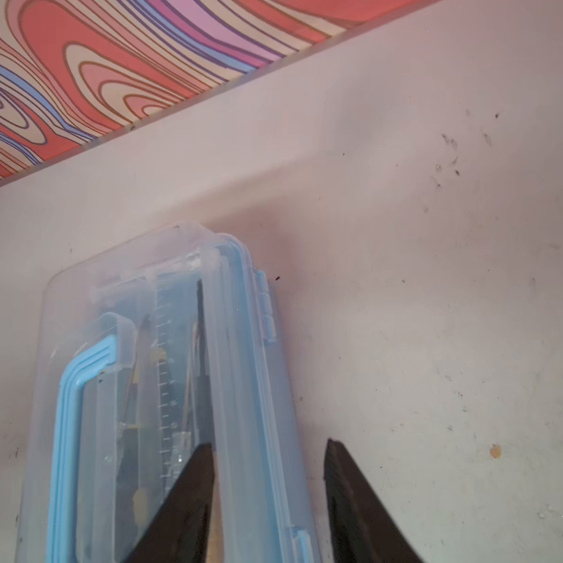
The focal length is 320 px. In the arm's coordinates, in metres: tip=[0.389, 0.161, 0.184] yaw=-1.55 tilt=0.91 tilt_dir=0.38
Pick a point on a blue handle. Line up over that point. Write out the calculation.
Blue handle: pixel (98, 356)
Spot straight below the gripper: (353, 429)
Error right in the image ≈ -0.137 m
Error up in the image ≈ 0.045 m
Image right, in the arm's axes = (cos(yaw), sin(yaw)) = (cos(-1.55), sin(-1.55)) = (0.021, -1.000)
Image up, in the arm's axes = (-sin(yaw), cos(yaw)) = (1.000, 0.021)
Move = error right * image right + error up * image up = -0.137 * (0.021, -1.000) + 0.045 * (1.000, 0.021) = (0.042, 0.138) m
New position = tip + move = (0.389, 0.161) + (0.042, 0.138) = (0.431, 0.299) m
Length of the move = sqrt(0.042^2 + 0.138^2) = 0.144 m
Already lined up (within 0.02 m)? 0.144 >= 0.02, so no
